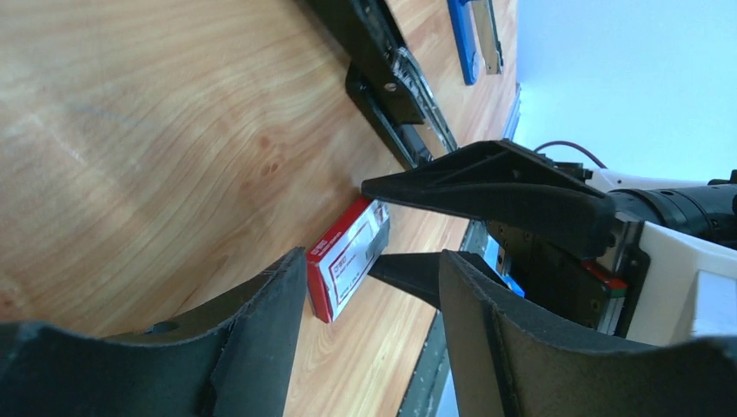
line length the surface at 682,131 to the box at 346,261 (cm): 87.1
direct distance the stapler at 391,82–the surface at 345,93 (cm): 2.5
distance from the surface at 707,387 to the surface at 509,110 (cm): 74.7
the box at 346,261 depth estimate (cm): 19.3
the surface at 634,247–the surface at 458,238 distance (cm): 31.8
